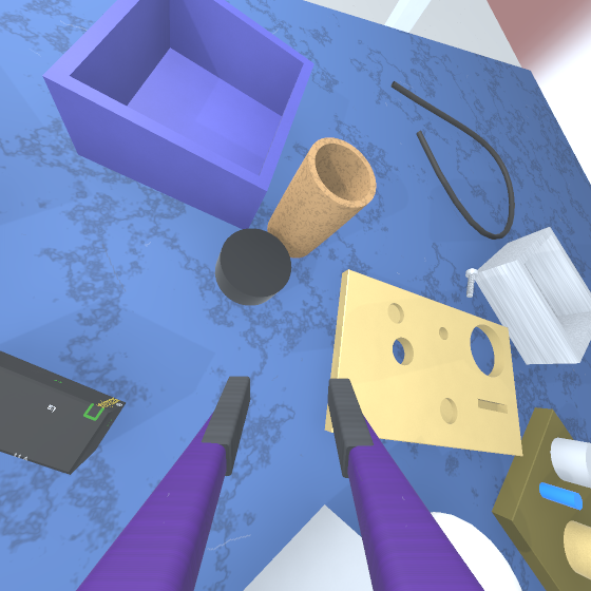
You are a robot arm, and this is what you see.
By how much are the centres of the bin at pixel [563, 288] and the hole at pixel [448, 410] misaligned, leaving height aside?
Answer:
16.3 centimetres
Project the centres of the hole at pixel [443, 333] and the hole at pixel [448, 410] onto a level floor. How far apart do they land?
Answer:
5.5 centimetres
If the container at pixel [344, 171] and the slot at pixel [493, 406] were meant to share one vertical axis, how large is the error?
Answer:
20.1 centimetres
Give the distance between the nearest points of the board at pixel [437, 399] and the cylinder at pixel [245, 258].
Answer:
4.5 centimetres
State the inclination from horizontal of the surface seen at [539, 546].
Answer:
0°
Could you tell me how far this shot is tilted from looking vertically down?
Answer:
28°
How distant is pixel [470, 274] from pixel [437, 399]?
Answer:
12.3 centimetres
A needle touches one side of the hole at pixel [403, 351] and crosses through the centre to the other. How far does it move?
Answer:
1.9 centimetres
